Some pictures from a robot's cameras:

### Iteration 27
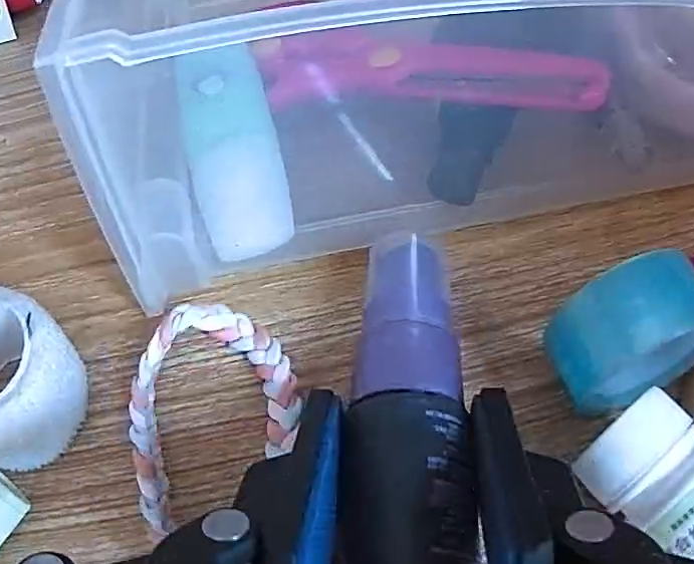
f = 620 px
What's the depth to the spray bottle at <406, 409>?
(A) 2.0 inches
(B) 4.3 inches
B


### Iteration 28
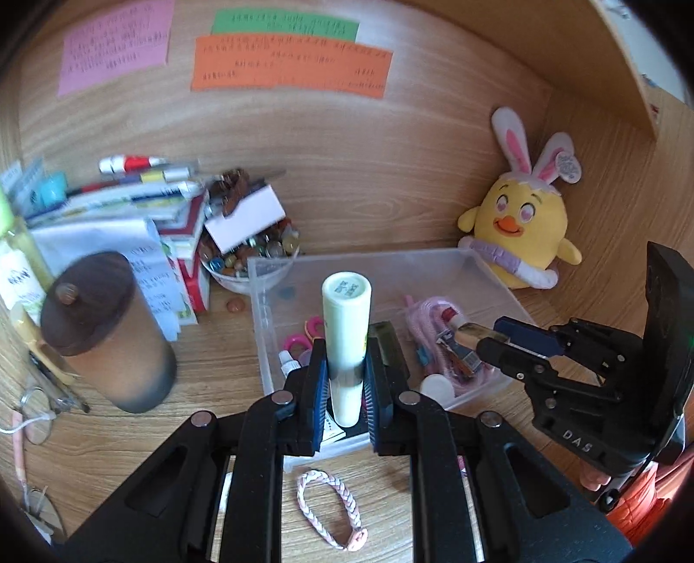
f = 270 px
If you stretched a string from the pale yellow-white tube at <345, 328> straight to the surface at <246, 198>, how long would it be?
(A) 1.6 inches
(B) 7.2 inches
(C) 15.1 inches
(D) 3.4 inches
B

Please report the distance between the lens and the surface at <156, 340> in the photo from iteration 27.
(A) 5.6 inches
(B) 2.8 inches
A

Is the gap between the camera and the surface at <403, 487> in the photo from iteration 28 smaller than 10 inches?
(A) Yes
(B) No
A

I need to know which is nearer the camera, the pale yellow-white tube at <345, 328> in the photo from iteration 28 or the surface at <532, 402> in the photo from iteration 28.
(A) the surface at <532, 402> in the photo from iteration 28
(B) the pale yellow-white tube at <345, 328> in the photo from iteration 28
B

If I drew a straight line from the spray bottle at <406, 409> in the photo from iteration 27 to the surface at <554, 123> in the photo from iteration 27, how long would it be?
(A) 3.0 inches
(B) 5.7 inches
A

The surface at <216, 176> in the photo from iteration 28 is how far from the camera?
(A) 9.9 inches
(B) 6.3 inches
A

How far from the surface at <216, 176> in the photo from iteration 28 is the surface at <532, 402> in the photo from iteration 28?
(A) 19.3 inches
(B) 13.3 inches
B

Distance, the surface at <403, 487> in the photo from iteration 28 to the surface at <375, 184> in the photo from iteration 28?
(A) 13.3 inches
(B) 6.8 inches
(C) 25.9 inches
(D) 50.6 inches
A

